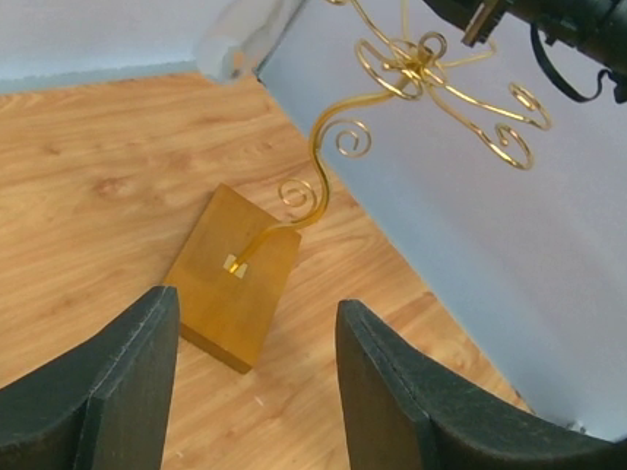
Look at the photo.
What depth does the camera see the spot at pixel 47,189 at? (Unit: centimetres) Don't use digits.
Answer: Sixty-two centimetres
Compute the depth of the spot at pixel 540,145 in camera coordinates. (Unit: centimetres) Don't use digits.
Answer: Eighty-three centimetres
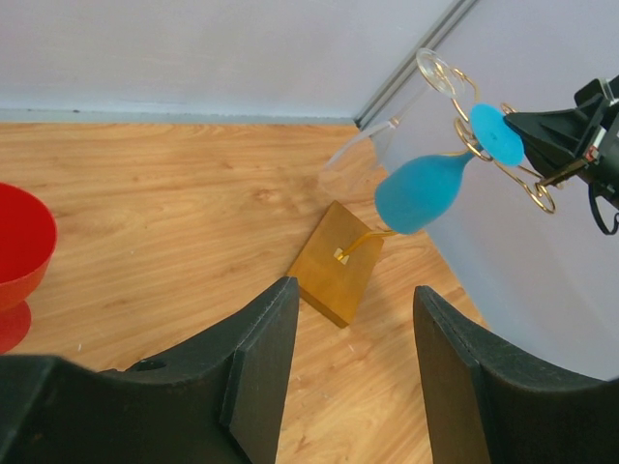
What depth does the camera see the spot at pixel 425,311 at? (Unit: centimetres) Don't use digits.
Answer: Eleven centimetres
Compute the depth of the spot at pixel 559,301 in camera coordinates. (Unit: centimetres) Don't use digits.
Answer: Seventy-eight centimetres
